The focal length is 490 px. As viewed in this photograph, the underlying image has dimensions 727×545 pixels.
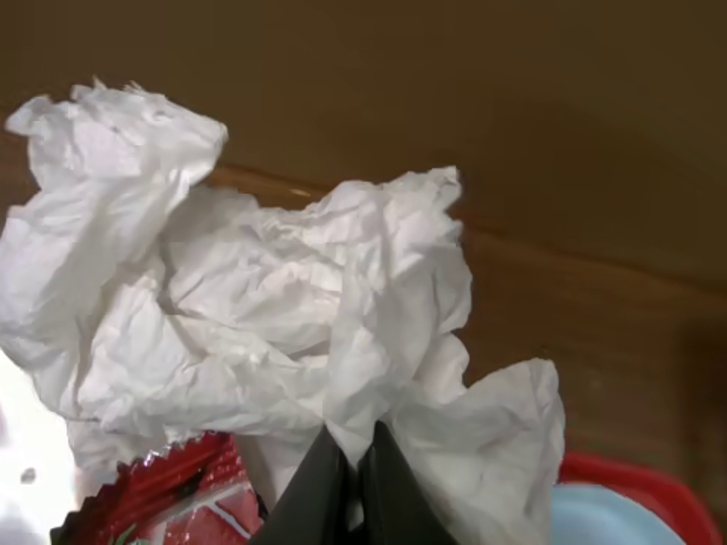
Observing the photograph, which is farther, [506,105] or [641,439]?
[641,439]

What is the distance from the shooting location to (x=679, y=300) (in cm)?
40.9

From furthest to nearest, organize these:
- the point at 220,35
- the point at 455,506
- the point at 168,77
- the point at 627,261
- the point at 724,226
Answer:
the point at 627,261, the point at 724,226, the point at 168,77, the point at 220,35, the point at 455,506

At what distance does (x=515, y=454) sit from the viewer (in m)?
0.094

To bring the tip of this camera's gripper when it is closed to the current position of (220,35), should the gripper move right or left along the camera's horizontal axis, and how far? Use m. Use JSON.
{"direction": "left", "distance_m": 0.075}

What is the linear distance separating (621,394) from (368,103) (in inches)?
11.01

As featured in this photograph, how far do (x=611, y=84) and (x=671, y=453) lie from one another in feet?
0.876

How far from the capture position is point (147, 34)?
0.874 feet

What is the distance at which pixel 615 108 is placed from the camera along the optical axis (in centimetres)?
27.0

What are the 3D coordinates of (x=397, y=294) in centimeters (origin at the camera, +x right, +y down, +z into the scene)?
(0.6, 0.4, 9.4)

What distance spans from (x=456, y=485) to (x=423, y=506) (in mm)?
29

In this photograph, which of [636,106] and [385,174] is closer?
[636,106]

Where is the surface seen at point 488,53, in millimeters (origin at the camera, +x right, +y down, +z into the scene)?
(63, -111, 250)

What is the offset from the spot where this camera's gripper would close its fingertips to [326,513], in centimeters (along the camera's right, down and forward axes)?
(-0.3, -0.4, -3.4)

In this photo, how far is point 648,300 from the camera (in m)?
0.403

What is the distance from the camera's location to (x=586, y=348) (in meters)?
0.376

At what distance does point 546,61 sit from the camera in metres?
0.249

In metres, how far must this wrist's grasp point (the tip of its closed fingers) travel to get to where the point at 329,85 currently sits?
0.237

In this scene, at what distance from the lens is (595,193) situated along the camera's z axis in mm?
338

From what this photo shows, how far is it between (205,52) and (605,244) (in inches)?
12.63

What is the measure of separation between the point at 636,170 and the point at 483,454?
0.932 ft

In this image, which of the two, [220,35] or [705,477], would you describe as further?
[705,477]

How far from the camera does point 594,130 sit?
287mm

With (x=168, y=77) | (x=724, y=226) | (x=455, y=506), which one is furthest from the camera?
(x=724, y=226)

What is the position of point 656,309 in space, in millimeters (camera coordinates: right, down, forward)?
(240, 30, 401)

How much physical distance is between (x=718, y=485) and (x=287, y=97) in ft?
1.318

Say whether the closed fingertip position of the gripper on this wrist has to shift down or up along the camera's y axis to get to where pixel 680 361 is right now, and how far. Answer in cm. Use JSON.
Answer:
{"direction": "down", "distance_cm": 3.6}
